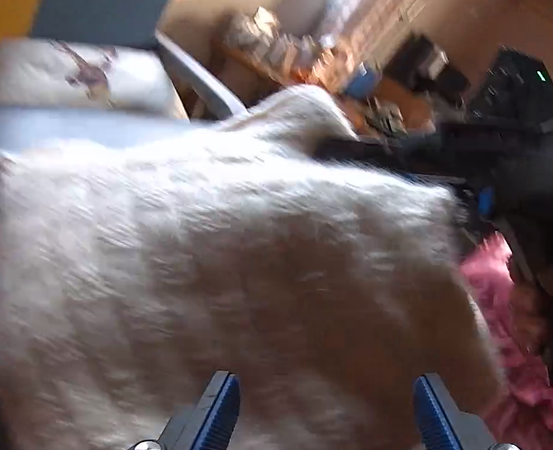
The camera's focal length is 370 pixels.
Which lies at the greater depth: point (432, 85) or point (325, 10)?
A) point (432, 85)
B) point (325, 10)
A

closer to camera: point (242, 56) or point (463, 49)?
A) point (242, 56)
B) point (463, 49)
A

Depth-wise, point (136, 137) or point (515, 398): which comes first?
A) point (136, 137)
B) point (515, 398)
A

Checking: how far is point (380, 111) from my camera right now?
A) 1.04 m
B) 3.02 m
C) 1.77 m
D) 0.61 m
C

